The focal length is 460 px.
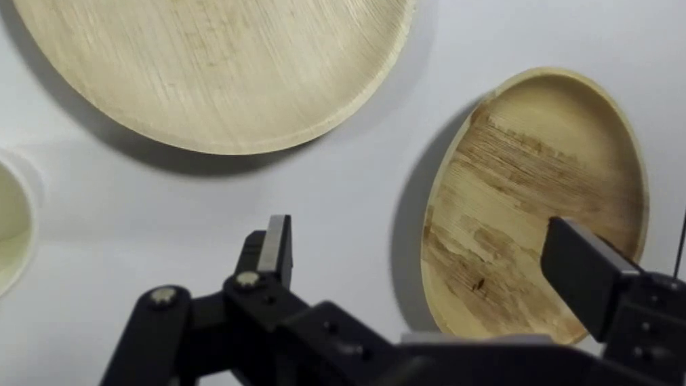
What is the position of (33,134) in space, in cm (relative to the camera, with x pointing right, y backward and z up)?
(-17.9, -26.0, 3.4)

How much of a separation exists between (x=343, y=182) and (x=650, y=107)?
0.344 meters

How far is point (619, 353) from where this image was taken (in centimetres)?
8.7

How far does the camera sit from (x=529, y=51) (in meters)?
0.403

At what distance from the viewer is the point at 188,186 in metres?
0.301

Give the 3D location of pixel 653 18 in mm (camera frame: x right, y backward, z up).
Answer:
(303, -460, 170)

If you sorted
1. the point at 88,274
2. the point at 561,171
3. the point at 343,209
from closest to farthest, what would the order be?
the point at 88,274 → the point at 343,209 → the point at 561,171

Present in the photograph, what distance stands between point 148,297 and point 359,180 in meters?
0.255

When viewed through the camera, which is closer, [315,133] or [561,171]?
[315,133]

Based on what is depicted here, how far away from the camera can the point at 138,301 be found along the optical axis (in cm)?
10.6

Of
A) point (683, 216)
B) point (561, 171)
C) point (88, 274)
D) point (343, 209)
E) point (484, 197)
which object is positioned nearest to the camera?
point (88, 274)

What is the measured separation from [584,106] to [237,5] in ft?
1.027

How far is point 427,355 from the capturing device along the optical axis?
0.089 metres

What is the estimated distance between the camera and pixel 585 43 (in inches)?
16.88

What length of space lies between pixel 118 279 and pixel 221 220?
0.073 m

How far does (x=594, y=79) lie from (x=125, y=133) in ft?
1.342

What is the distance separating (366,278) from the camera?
369 millimetres

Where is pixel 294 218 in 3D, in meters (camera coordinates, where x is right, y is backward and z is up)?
(-0.035, -0.336, -0.019)

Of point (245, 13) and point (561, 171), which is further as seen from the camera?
point (561, 171)

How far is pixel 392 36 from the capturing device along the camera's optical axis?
1.069 feet

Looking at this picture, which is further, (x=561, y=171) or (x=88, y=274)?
(x=561, y=171)

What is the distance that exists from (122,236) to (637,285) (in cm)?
27.2

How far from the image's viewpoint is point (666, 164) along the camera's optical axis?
50.1cm
